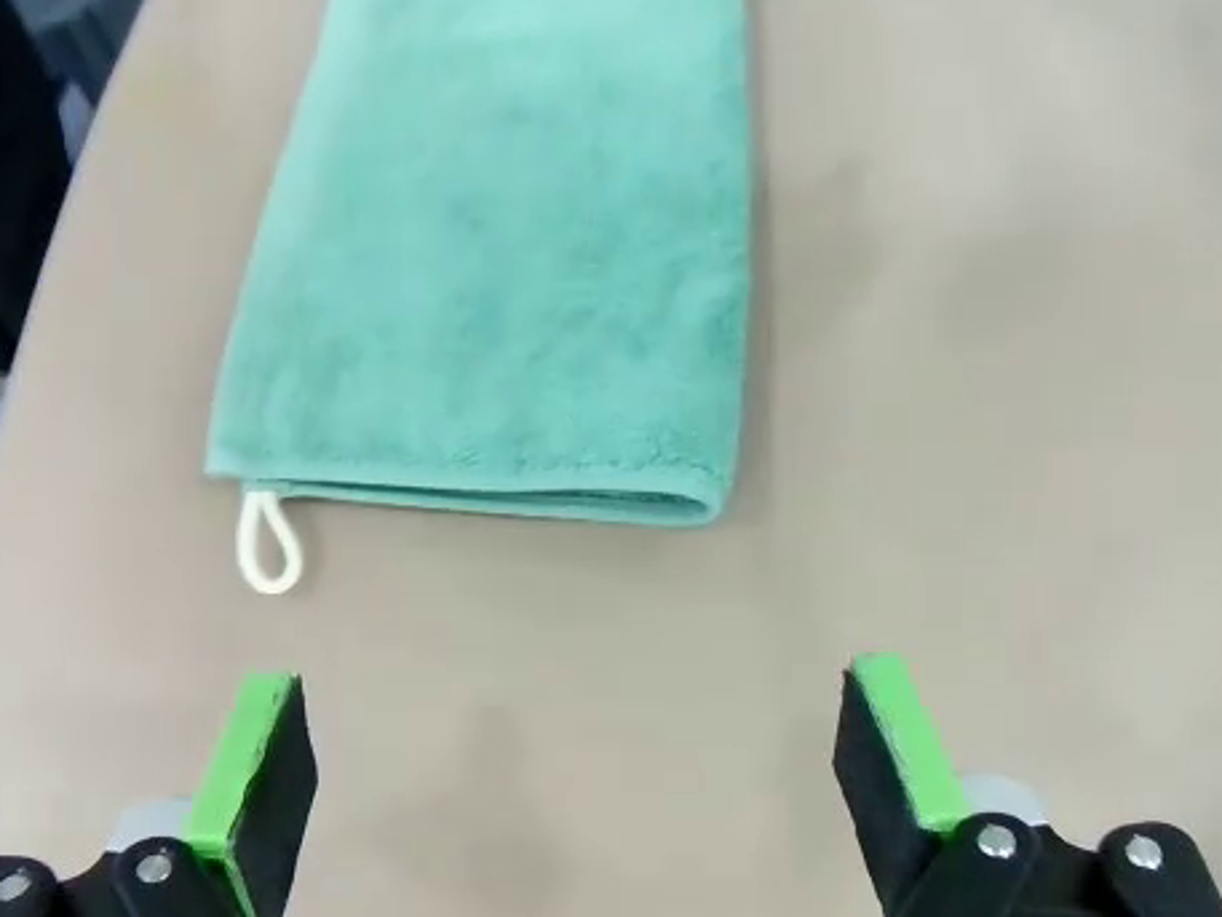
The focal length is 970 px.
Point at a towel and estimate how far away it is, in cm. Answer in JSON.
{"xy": [490, 319], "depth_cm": 33.0}
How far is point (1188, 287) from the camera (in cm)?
33.1
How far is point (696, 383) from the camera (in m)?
0.298
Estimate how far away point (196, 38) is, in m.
0.396
